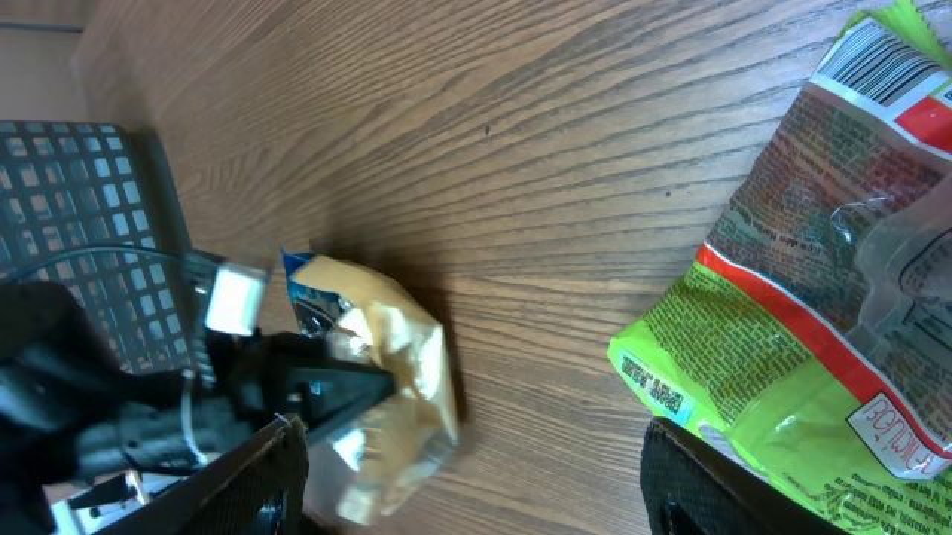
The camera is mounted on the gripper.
What's the horizontal offset of the printed code seen at (878, 66) from the tool tip in this view?
Options: 11 cm right | 11 cm left
-> 11 cm right
Give the depth of the printed code seen at (878, 66) relative to the camera.
Options: 26 cm | 13 cm | 7 cm | 3 cm
-> 13 cm
Which direction along the image's vertical axis must the gripper shift to point at the printed code seen at (878, 66)?
Options: up | down
-> up
